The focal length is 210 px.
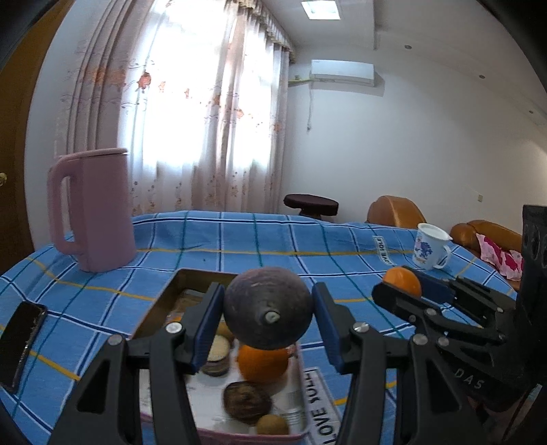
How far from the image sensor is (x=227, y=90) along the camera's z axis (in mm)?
1290

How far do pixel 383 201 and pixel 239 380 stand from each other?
5.791 ft

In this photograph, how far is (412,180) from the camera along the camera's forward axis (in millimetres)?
2044

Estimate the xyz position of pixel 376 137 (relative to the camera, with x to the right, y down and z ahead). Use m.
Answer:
(1.319, -1.171, 2.086)

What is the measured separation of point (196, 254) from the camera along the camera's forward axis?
393 millimetres

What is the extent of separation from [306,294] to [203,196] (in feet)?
4.620

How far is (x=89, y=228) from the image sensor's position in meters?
0.258

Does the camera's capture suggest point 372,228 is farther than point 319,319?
Yes

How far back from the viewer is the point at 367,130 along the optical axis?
6.913ft

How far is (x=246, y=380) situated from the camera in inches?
5.95

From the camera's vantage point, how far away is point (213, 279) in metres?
0.267

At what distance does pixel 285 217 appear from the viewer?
0.488 meters

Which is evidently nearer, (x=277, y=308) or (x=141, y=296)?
(x=277, y=308)

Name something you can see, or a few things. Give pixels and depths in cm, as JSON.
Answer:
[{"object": "tray", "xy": [177, 291], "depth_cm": 25.8}]

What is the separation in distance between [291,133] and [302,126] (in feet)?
0.556

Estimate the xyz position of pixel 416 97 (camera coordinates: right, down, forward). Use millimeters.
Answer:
(1873, -1711, 1686)

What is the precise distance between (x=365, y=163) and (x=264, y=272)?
2592 mm

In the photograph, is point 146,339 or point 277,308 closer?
point 146,339
